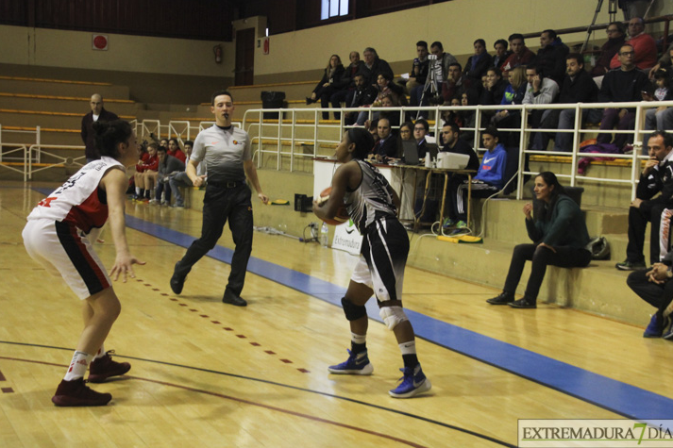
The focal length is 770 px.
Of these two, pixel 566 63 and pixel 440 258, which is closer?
pixel 440 258

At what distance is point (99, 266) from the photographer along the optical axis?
410 cm

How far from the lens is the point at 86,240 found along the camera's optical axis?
4136 mm

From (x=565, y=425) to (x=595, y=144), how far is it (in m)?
5.66

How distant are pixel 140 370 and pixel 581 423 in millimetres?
2623

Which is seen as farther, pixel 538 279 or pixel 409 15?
pixel 409 15

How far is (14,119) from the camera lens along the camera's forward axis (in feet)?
71.3

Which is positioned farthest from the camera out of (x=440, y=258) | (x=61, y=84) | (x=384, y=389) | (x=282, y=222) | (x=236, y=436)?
(x=61, y=84)

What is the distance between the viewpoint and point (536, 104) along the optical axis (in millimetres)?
9695

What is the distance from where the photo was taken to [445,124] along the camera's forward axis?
389 inches

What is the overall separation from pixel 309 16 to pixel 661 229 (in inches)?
707

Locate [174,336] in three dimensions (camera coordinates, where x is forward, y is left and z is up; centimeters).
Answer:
(568, 121, -83)

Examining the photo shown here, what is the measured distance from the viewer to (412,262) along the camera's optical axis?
31.2ft

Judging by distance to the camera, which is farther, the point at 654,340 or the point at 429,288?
the point at 429,288

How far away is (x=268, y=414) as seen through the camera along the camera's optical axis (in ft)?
13.3

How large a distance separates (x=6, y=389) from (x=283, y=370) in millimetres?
1641

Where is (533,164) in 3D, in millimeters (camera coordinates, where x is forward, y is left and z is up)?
(10013, -2572, 776)

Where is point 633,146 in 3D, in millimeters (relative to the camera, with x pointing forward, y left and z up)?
(8200, -3170, 826)

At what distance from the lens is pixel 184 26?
26.9 m

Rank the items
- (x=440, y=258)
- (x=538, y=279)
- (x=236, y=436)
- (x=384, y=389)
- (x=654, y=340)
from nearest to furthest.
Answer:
(x=236, y=436) → (x=384, y=389) → (x=654, y=340) → (x=538, y=279) → (x=440, y=258)

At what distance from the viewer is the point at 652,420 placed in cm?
421

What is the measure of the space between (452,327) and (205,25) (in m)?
22.9

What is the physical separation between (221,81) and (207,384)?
24049mm
